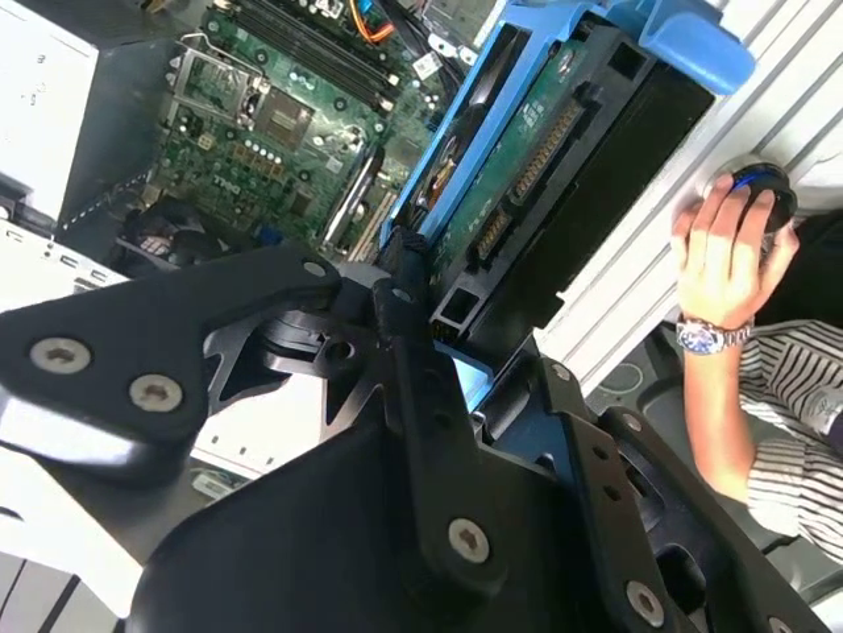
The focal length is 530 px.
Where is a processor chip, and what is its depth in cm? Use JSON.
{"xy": [285, 118], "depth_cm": 46.1}
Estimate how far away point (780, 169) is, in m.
0.474
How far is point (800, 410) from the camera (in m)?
0.695
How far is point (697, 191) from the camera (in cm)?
51.1
